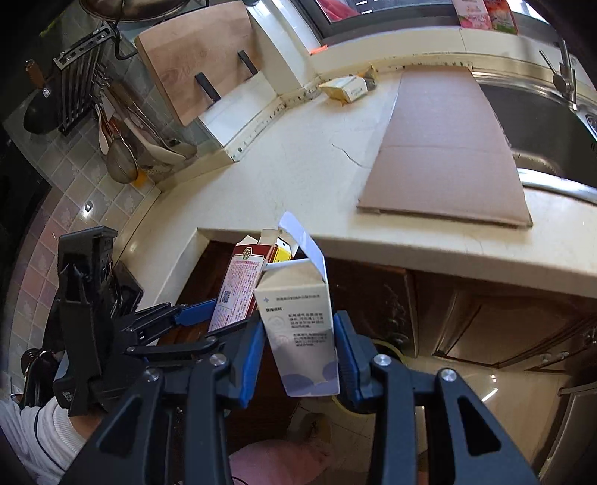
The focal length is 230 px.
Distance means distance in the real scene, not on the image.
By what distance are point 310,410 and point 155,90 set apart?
115.6cm

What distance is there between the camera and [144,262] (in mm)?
462

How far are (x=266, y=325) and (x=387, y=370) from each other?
0.06 m

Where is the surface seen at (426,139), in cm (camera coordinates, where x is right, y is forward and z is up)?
(14.9, 21.3, 13.7)

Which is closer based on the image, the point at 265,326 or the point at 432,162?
the point at 265,326

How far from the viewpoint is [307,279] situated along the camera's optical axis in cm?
10.3

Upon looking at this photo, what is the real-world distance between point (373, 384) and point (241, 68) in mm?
614

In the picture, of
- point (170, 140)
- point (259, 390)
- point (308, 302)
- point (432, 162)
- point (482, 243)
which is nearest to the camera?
point (308, 302)

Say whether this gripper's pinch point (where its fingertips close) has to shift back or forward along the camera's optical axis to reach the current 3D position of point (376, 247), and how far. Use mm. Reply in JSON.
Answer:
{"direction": "forward", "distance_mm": 63}

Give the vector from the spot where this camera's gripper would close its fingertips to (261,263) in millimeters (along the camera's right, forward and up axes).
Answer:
(-33, 63, 31)

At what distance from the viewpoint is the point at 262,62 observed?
45.1cm

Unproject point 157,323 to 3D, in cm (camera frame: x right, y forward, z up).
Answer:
(-12.6, 17.0, -6.0)

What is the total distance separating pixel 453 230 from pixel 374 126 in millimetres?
221

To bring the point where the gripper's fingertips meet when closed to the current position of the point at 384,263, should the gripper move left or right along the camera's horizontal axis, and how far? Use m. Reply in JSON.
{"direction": "right", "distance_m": 0.079}

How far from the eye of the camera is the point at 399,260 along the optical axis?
0.19 meters

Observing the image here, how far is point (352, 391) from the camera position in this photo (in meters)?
0.07

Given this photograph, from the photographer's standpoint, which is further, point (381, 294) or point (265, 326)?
point (381, 294)

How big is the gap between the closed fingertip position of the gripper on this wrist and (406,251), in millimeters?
109

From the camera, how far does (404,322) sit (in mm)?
343

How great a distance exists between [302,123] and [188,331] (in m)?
0.48

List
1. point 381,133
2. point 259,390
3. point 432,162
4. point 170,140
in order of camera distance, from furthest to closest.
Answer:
point 259,390 > point 170,140 > point 381,133 > point 432,162

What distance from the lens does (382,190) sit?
20.4 centimetres

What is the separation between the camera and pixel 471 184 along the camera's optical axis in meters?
0.16

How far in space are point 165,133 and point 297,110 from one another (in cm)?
34.5

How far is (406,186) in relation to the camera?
19.3cm

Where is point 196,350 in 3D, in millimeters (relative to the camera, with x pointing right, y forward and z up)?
(-64, 124, -59)

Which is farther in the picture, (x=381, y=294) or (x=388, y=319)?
(x=388, y=319)
